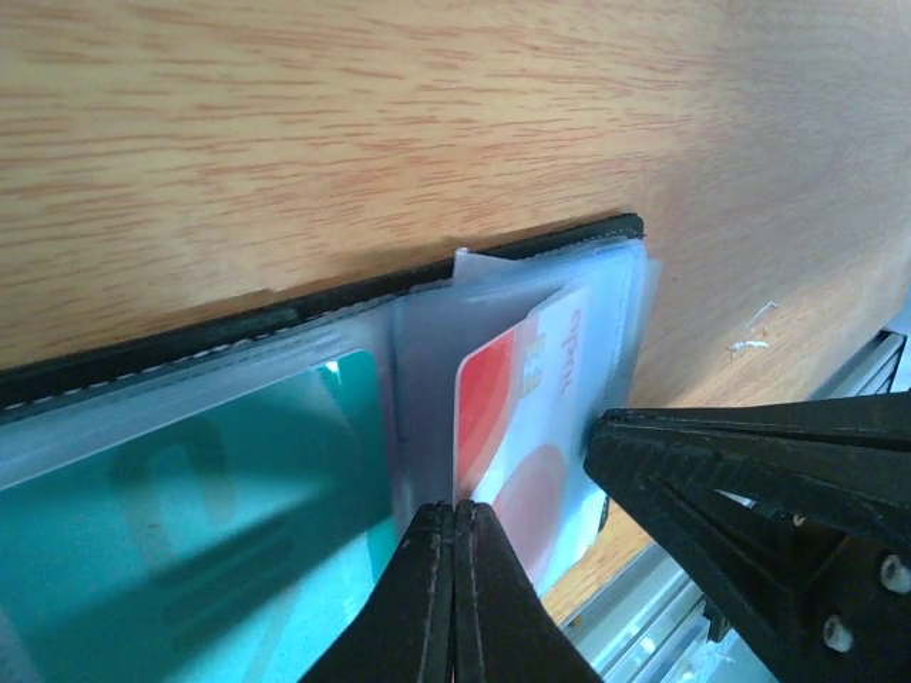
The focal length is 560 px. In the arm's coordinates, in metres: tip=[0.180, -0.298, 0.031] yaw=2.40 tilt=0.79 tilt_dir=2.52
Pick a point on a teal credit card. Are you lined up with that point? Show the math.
Teal credit card: at (209, 548)
Where the gripper would land if lowered vertically: (395, 492)
Offset right in the image ≈ -0.034 m
Offset up in the image ≈ 0.006 m (as if seen from straight overhead; perspective puts the point's pixel below the landing spot)
Image right, in the arm's axes = (cos(yaw), sin(yaw)) = (cos(2.40), sin(2.40)) = (-0.737, 0.675)
Image up, in the arm's axes = (-sin(yaw), cos(yaw)) = (-0.675, -0.737)
Move = offset right * image right + offset up * image up = -0.034 * (-0.737, 0.675) + 0.006 * (-0.675, -0.737) = (0.021, -0.027) m
Goal = tip + move = (0.180, -0.298) + (0.021, -0.027) = (0.201, -0.325) m
Length of the move = sqrt(0.021^2 + (-0.027)^2) = 0.034 m
Lined up (within 0.02 m)? 0.034 >= 0.02, so no
